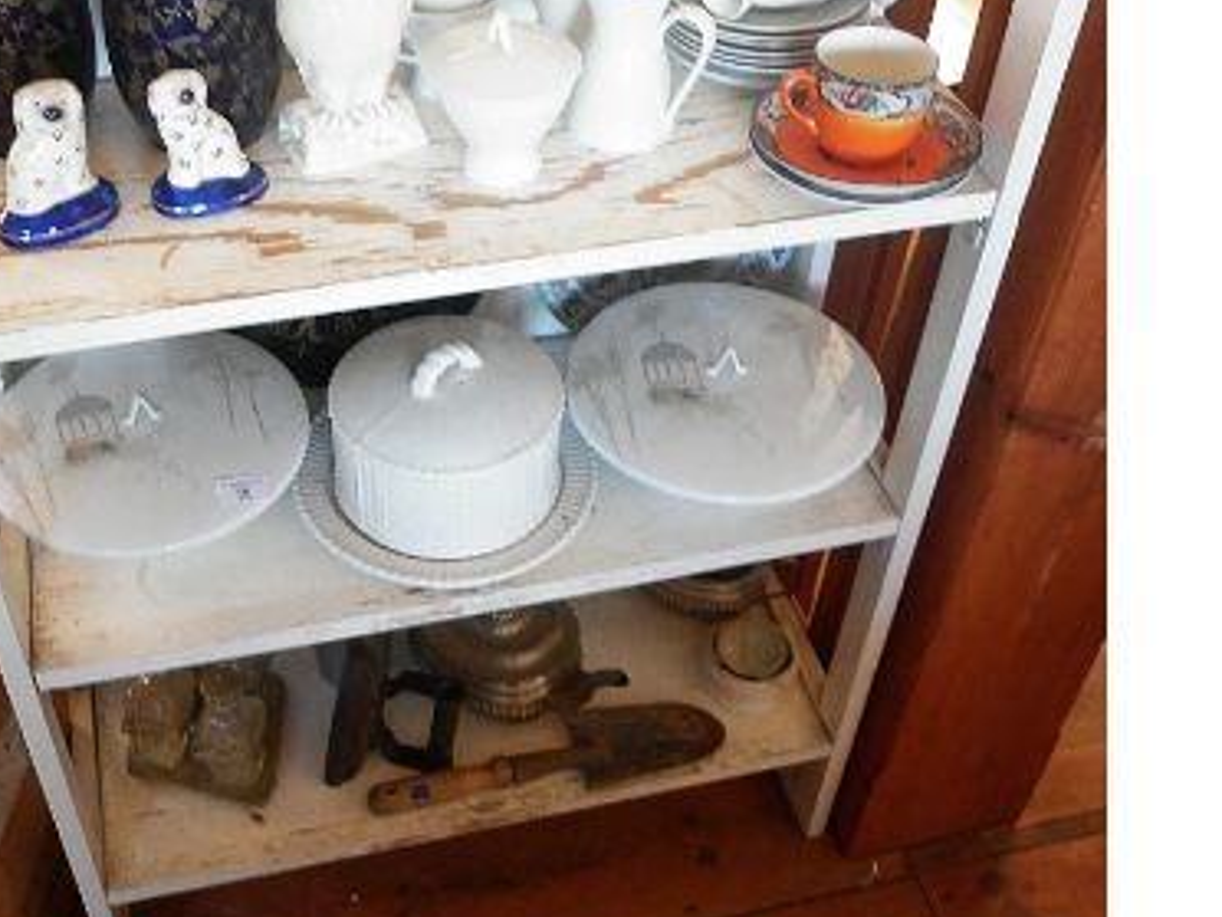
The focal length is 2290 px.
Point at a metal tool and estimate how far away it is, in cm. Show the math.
Pixel: (586, 754)
Endpoints: (369, 800), (721, 724)
Size in pixels = √((721 − 369)² + (800 − 724)²) = 360 px
Real size ≈ 30.1 cm
Depth = focal length × real size / size in pixels = 2290 × 30.1 / 360 = 191.5 cm
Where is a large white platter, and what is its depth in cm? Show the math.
Pixel: (724, 392)
Endpoints: (569, 369), (882, 419)
Size in pixels = √((882 − 569)² + (419 − 369)²) = 317 px
Real size ≈ 24.2 cm
Depth = focal length × real size / size in pixels = 2290 × 24.2 / 317 = 174.8 cm
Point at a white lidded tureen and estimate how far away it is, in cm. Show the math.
Pixel: (445, 435)
Endpoints: (445, 317), (445, 557)
Size in pixels = 557 − 317 = 240 px
Real size ≈ 17.3 cm
Depth = focal length × real size / size in pixels = 2290 × 17.3 / 240 = 165.1 cm
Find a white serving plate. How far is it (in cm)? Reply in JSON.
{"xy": [146, 445], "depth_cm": 169.5}
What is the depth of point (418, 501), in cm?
164.2
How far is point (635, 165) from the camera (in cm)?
153.4
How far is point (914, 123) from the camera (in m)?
1.503
